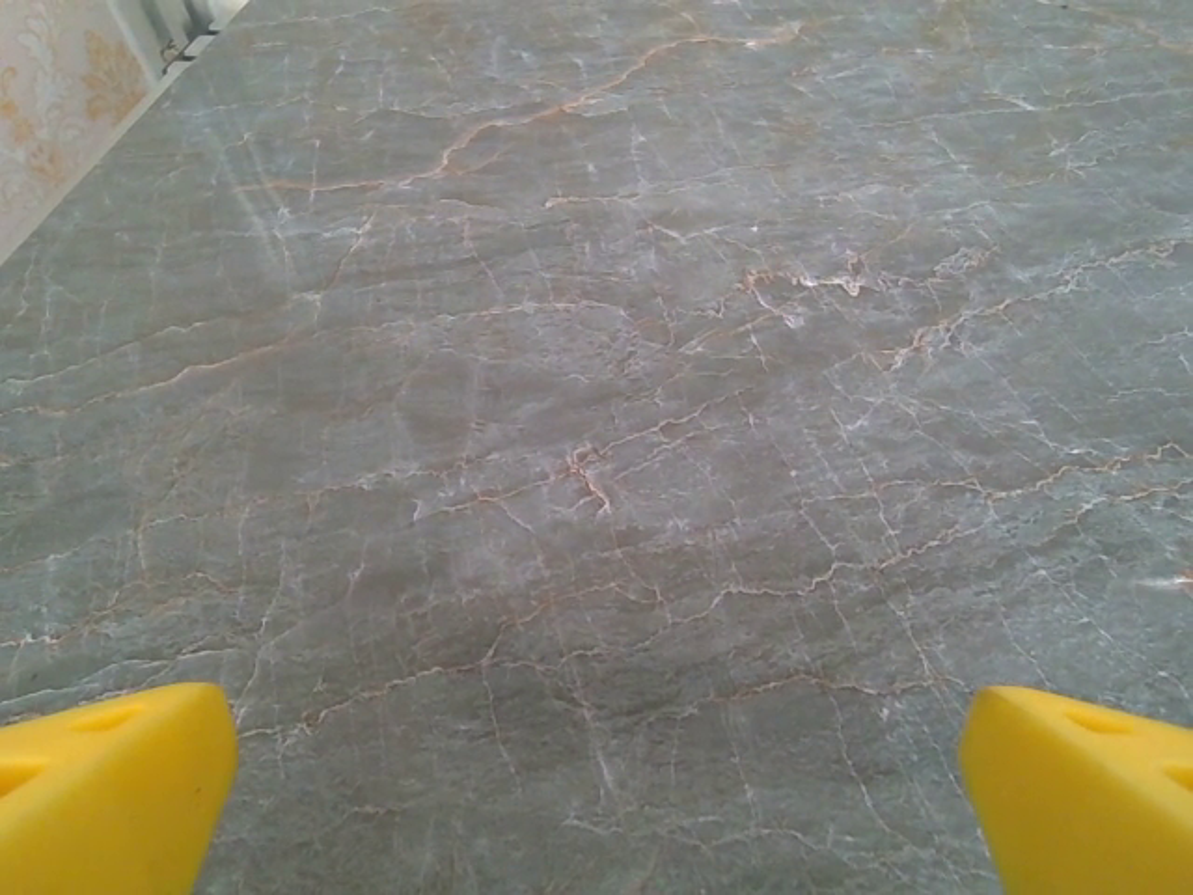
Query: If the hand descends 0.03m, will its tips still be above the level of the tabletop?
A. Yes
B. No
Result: A
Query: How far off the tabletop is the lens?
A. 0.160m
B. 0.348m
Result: A
